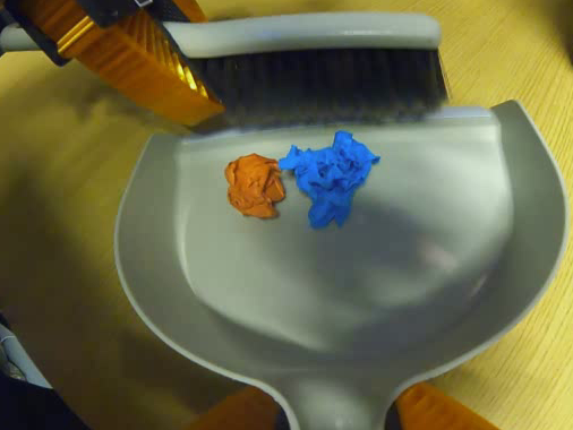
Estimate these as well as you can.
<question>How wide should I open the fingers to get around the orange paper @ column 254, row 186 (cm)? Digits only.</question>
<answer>2.7</answer>
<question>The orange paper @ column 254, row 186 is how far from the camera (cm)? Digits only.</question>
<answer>16.6</answer>
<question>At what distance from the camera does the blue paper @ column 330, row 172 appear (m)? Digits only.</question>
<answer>0.165</answer>
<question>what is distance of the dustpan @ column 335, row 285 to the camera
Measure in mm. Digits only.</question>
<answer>150</answer>
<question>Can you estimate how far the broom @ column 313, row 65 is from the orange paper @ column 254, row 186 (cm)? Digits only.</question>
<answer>7.0</answer>
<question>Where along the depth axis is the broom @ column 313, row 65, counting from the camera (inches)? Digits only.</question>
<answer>6.1</answer>
